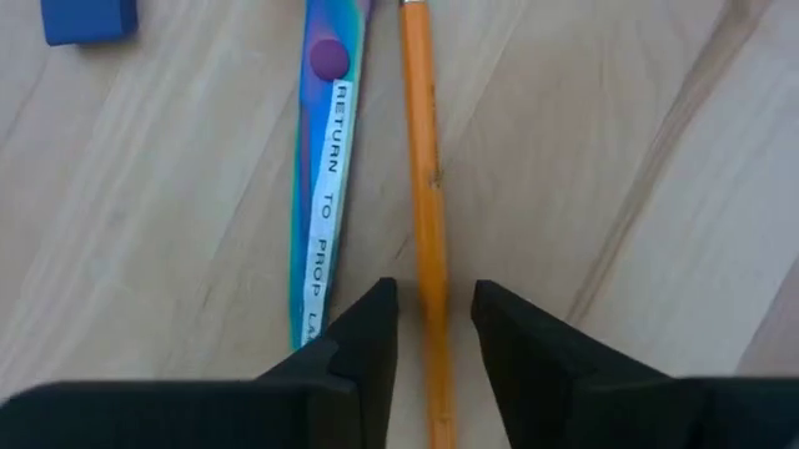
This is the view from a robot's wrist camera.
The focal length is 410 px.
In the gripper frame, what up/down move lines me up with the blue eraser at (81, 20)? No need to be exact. You'd move 7 cm up.
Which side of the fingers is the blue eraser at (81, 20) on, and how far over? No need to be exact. About 9 cm to the left.
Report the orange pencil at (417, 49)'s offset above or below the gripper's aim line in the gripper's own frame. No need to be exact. It's 6 cm up in the gripper's frame.
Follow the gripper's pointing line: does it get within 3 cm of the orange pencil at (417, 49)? No
